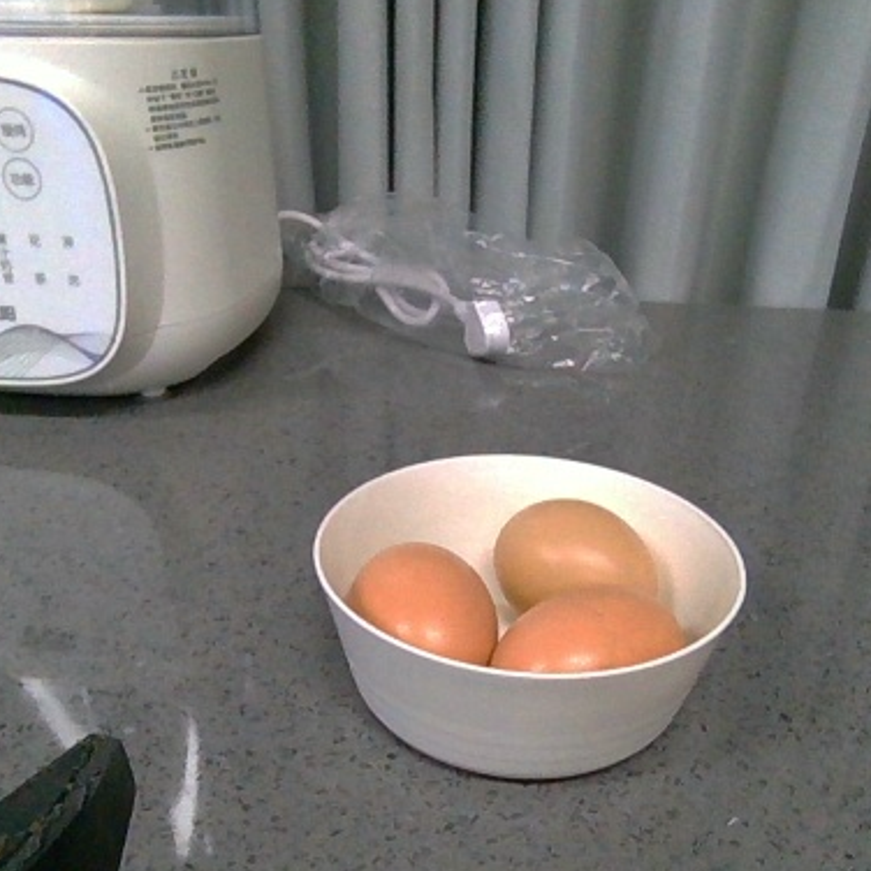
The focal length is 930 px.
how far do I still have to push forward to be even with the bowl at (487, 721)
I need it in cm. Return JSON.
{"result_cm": 10.0}

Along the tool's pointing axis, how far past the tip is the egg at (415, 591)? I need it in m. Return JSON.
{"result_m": 0.136}

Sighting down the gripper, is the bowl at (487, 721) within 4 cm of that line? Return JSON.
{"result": false}

